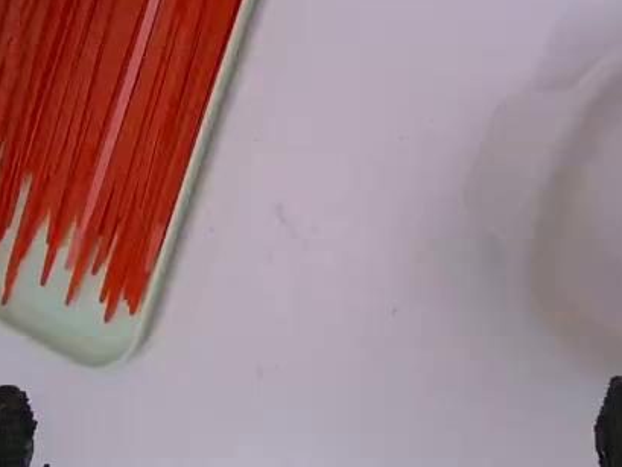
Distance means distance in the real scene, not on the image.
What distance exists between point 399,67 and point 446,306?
117 millimetres

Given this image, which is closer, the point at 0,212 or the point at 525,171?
the point at 525,171

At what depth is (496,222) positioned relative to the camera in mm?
237

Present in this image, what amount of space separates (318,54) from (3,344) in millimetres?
259

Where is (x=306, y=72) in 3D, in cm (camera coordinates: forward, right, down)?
(30.0, -0.2, -8.2)

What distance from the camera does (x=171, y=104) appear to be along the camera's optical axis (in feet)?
1.03

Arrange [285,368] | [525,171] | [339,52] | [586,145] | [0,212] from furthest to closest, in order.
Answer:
1. [0,212]
2. [285,368]
3. [339,52]
4. [586,145]
5. [525,171]

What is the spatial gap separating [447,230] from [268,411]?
0.439 feet

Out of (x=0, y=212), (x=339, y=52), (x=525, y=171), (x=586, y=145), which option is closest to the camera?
(x=525, y=171)

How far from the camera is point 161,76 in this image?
0.31 m

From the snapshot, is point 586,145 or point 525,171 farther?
point 586,145

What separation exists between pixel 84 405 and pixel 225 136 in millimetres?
179

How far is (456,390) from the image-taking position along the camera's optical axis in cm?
29.0

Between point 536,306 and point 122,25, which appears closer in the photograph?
point 536,306

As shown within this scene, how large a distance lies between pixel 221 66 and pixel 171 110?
0.04 metres

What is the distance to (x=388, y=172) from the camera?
29.1 centimetres

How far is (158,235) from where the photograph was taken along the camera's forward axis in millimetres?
323

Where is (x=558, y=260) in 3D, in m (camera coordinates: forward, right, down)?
(0.271, 0.112, 0.012)

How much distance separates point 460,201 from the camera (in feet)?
0.93

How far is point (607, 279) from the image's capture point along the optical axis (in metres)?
0.27

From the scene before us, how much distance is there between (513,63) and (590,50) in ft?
0.11

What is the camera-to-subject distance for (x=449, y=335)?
0.29 meters

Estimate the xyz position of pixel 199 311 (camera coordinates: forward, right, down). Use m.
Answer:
(0.327, -0.060, 0.042)
